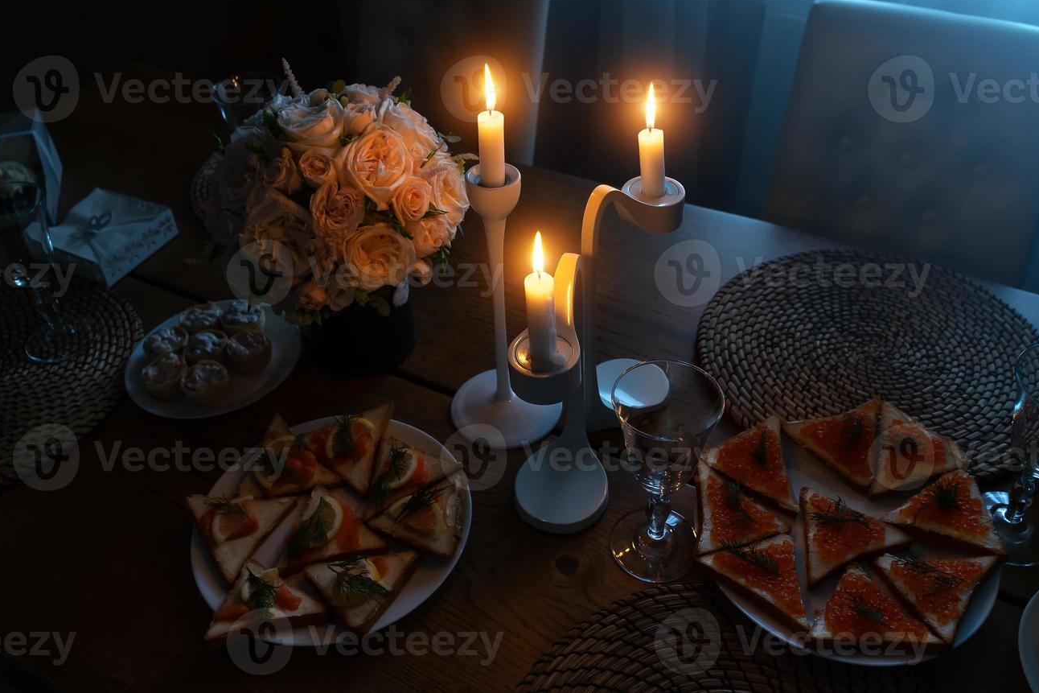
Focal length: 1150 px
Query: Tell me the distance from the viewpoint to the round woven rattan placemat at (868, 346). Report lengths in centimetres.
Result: 115.6 centimetres
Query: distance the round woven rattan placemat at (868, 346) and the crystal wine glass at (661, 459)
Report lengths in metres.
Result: 0.341 metres
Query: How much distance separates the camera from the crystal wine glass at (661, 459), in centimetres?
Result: 92.2 centimetres
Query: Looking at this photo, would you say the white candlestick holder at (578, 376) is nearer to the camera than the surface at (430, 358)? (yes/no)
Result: Yes
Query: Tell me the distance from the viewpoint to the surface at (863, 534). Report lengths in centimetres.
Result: 94.7 centimetres
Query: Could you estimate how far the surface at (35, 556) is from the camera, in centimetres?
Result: 101.0 centimetres
